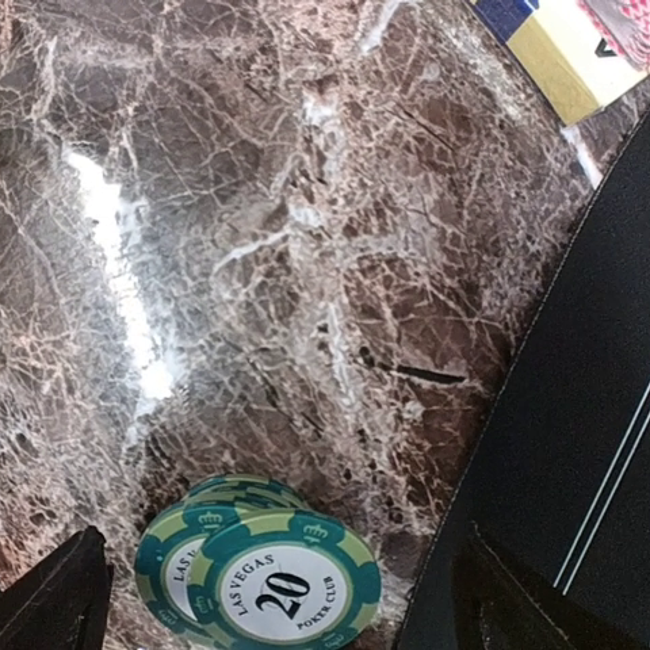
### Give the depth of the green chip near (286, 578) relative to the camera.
around 8.1 centimeters

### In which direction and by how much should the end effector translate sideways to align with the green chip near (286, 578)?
0.1 centimeters to the right

